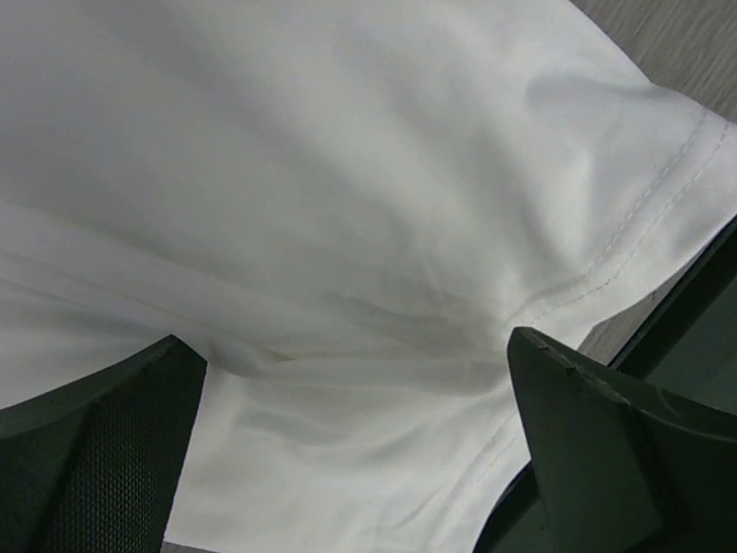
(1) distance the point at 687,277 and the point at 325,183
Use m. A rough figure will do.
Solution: 0.13 m or so.
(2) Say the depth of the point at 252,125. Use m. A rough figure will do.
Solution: 0.12 m.
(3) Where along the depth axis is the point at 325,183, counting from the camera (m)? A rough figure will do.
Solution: It's about 0.13 m away.
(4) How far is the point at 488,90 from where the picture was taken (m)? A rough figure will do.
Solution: Approximately 0.13 m.
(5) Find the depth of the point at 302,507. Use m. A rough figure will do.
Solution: It's roughly 0.19 m from the lens.
